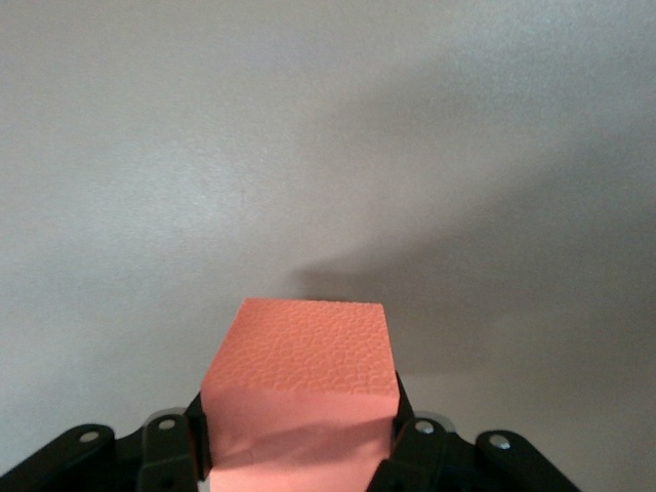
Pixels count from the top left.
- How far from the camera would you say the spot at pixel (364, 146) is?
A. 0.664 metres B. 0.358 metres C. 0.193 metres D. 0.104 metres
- C
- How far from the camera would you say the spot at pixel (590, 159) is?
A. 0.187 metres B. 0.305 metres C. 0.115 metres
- A
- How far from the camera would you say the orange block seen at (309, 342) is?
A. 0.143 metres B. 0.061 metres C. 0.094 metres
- A
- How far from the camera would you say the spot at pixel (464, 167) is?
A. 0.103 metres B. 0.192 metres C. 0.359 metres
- B
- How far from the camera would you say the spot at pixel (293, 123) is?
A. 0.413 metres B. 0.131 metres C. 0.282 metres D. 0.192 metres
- D
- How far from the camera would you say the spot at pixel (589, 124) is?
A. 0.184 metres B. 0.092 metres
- A
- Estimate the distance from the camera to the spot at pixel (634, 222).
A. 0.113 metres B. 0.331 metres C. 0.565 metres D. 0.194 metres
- D
